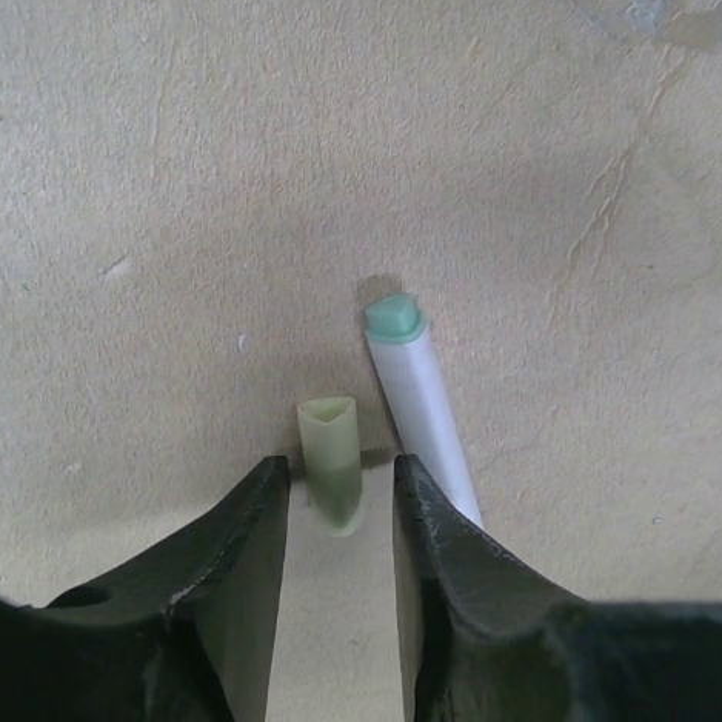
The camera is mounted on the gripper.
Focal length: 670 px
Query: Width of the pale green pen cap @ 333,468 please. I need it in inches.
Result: The span of the pale green pen cap @ 333,468 from edge to edge is 0.5 in.
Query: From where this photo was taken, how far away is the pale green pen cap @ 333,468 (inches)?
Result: The range from the camera to the pale green pen cap @ 333,468 is 5.9 in.
